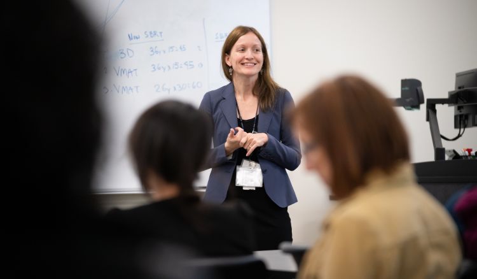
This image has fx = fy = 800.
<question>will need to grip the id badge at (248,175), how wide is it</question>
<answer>0.12m</answer>
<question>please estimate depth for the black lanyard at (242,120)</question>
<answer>3.54m</answer>
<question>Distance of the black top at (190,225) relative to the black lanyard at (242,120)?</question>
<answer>1.60m</answer>
